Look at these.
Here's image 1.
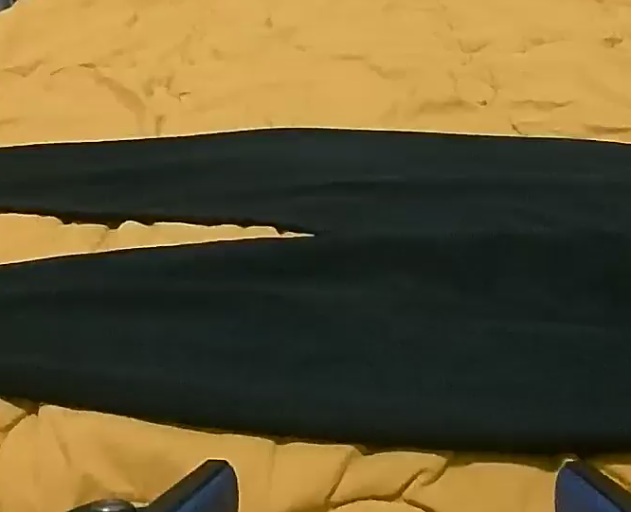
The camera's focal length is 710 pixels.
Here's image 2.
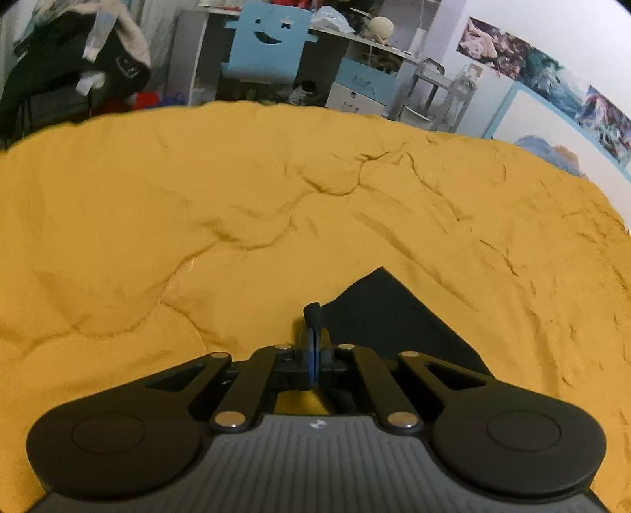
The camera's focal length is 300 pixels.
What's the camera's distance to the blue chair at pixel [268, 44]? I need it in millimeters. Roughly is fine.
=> around 1189 mm
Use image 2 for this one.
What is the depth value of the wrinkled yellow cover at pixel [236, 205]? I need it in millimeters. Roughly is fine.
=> around 228 mm
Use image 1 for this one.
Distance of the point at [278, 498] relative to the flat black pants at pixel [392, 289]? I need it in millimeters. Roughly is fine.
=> around 162 mm
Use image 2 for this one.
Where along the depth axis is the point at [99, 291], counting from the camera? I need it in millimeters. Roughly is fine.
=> around 133 mm
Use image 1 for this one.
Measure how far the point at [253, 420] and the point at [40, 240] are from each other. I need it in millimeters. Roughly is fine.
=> around 298 mm
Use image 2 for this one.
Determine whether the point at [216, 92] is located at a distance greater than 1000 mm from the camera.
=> yep
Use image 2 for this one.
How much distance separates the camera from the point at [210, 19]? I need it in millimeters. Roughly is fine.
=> around 1171 mm
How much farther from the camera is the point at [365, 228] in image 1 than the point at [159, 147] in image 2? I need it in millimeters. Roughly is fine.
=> 262 mm
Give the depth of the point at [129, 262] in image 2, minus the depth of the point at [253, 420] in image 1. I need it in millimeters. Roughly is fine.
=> -155 mm
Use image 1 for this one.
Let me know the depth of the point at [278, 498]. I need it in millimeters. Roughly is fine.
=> around 282 mm
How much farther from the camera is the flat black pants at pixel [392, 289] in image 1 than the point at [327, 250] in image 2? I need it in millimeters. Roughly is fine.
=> 165 mm
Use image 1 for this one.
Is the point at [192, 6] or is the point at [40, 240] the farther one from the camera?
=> the point at [192, 6]
